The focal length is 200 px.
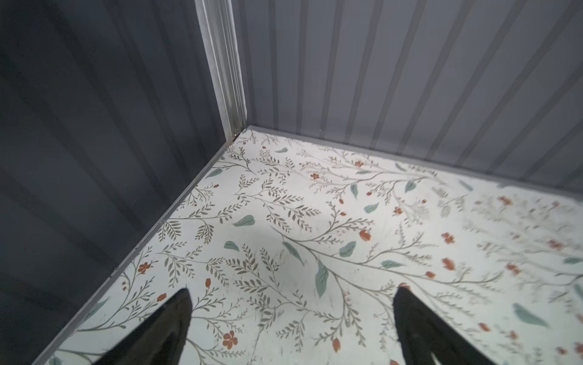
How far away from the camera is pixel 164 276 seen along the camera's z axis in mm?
247

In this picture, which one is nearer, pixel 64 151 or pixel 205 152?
pixel 64 151

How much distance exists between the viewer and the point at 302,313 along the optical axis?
22.5 centimetres

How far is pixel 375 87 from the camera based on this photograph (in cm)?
37.4

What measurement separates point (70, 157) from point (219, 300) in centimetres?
21.6

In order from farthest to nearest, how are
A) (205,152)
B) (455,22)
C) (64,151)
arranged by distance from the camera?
(205,152) → (455,22) → (64,151)

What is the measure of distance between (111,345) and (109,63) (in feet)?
0.927

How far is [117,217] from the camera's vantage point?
27.9cm

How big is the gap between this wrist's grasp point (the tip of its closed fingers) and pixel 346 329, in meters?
0.165

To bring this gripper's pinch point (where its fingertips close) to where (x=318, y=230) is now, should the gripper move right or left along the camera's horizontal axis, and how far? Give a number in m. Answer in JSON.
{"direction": "right", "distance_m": 0.038}

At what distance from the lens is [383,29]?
31.9 centimetres

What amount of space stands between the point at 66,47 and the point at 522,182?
70.1 cm

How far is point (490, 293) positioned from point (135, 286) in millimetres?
417

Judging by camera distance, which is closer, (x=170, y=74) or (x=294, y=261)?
(x=294, y=261)

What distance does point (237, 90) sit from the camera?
45.2 cm

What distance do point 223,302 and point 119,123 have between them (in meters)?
0.243

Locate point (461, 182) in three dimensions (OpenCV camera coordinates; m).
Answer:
(0.302, 0.001, 0.362)

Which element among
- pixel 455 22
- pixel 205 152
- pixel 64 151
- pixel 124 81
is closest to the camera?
pixel 64 151

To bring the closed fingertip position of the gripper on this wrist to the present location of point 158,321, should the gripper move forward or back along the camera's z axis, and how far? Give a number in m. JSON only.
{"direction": "back", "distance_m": 0.021}

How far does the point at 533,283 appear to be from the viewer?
250 mm

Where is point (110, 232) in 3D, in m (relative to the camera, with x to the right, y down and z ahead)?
(-0.244, 0.063, 0.275)

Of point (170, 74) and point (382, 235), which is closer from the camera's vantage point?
point (382, 235)

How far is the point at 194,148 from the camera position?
0.402 meters

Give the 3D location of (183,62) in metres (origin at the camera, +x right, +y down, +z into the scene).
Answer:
(-0.178, -0.185, 0.336)

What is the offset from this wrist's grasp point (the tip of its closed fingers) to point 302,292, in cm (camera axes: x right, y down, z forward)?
(1.3, 6.9, 14.5)

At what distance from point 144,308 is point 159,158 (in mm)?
201

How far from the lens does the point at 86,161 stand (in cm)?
23.4
